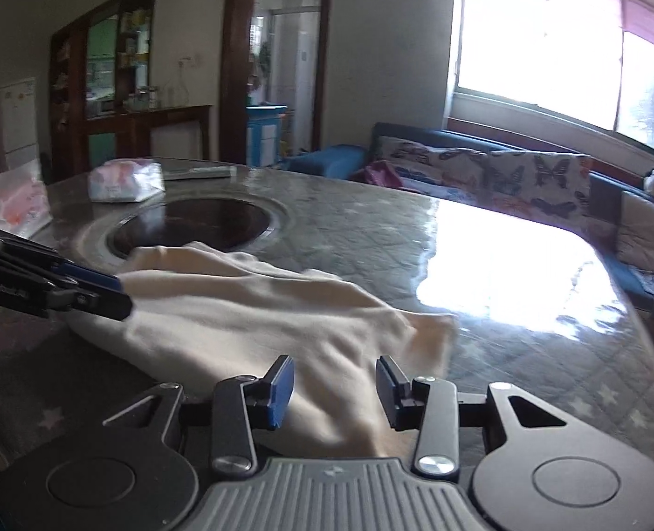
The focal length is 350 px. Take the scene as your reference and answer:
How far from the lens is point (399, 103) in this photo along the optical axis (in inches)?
75.38

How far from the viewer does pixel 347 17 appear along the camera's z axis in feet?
5.80

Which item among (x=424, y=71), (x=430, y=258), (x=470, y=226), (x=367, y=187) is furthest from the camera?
(x=424, y=71)

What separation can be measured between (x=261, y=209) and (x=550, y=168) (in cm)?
168.7

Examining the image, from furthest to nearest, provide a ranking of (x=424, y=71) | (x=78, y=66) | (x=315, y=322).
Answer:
1. (x=78, y=66)
2. (x=424, y=71)
3. (x=315, y=322)

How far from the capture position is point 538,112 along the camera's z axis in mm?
2069

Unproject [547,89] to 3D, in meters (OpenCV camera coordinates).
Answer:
(1.699, -1.398, 2.041)

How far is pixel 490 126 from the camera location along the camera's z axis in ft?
7.34

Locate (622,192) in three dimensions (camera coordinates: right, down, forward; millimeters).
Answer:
(1691, -445, 1418)

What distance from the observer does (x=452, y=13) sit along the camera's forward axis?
5.079ft

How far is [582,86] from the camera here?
6.204 ft

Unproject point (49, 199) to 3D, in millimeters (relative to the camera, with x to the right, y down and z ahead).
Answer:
(-614, -153, 573)

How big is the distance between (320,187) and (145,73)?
322.5 cm

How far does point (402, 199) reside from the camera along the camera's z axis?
603 millimetres

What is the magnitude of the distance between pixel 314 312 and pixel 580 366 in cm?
23.1

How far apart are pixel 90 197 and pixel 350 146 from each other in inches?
63.17

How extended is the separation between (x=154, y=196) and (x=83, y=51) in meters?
4.29

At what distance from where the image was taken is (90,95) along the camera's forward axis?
3.27 m

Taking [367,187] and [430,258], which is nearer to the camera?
[430,258]

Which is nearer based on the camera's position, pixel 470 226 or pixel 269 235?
pixel 269 235

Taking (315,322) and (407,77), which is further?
(407,77)

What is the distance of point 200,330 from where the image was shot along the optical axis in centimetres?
21.8

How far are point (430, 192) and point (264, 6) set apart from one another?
10.877ft
